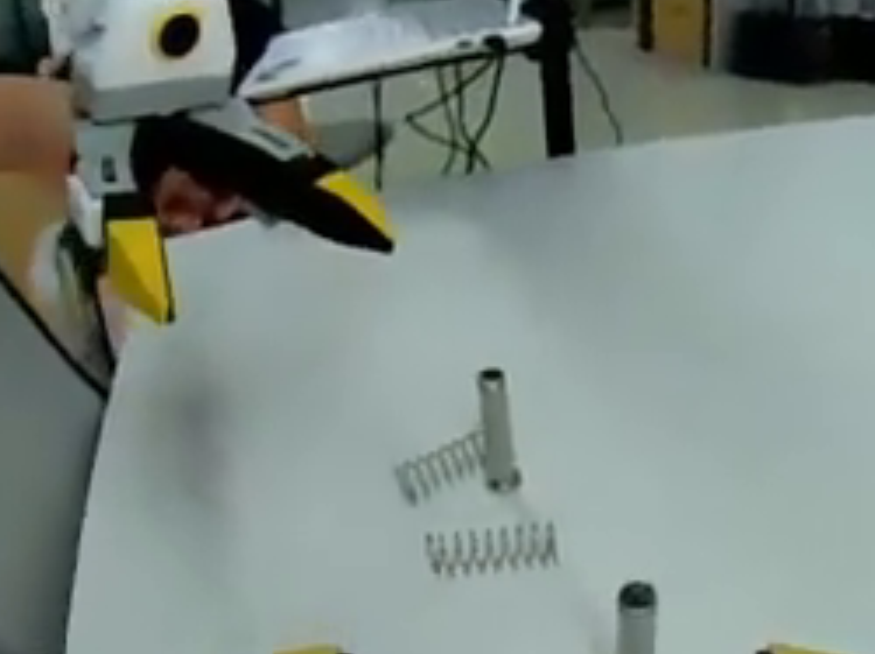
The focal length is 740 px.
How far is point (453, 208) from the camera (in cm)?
65.9
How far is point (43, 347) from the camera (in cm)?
38.4
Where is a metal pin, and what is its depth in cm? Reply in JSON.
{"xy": [631, 610], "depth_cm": 19.7}
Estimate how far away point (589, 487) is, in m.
0.326
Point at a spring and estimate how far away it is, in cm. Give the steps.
Location: (509, 543)
Endpoints: (428, 554), (553, 543)
Apparent size = √((553 − 428)² + (554 − 543)²) = 125 px
Actual size ≈ 5.2 cm
Distance from the camera = focal length × actual size / apparent size = 740 × 5.2 / 125 = 30.8 cm
